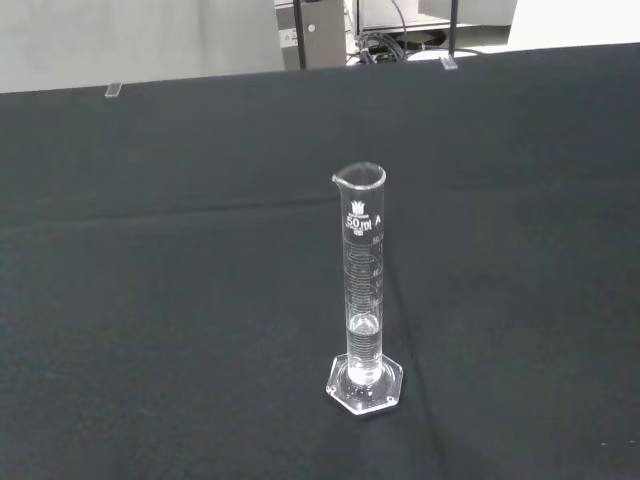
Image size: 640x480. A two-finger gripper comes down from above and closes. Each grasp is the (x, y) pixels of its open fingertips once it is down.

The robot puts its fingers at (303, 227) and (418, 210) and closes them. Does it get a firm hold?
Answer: Yes

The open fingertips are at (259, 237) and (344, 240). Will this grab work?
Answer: No

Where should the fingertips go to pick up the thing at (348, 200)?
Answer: [[319, 215], [401, 214]]

